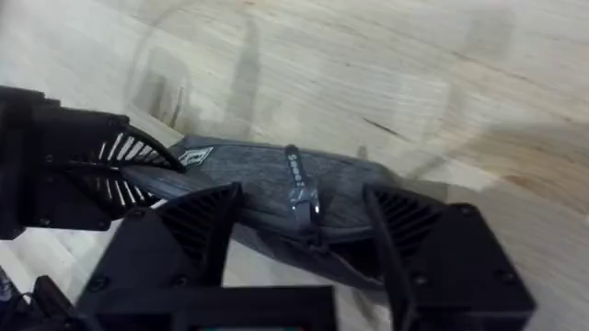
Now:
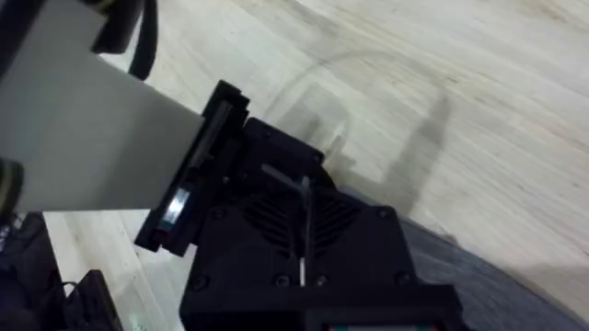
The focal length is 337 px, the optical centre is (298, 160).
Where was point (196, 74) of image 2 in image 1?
[60, 71]
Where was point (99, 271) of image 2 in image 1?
[46, 276]
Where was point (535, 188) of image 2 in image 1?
[323, 79]
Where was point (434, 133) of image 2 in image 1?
[251, 59]
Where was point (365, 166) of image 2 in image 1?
[207, 107]
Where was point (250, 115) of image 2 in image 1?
[113, 94]
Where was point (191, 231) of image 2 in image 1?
[11, 208]
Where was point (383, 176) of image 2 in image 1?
[222, 111]
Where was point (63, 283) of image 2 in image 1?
[21, 295]
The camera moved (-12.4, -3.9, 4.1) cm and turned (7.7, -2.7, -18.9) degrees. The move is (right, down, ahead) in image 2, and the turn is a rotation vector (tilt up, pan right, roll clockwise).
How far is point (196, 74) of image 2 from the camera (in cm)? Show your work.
Same point in image 1: (60, 71)
Lens distortion: small
Without the rotation = (60, 71) rotated by (-7.7, 2.7, 18.9) degrees = (123, 55)
Shift in x = 123 - 196 = -73 px
Pixels from centre = 123 - 298 = -175 px
Depth = (focal length * move right - pixels from centre * move ahead) / shift = (337 * (-12.4) - (-175) * 4.1) / (-73) = (-4178.8 - (-717.5)) / (-73) = -3461.3 / (-73) = 47.4 cm
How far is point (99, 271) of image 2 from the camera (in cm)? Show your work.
Same point in image 1: (46, 276)
Lens distortion: small
Without the rotation = (46, 276) rotated by (-7.7, 2.7, 18.9) degrees = (30, 235)
Shift in x = 30 - 99 = -69 px
Pixels from centre = 30 - 298 = -268 px
Depth = (focal length * move right - pixels from centre * move ahead) / shift = (337 * (-12.4) - (-268) * 4.1) / (-69) = (-4178.8 - (-1098.8)) / (-69) = -3080 / (-69) = 44.6 cm
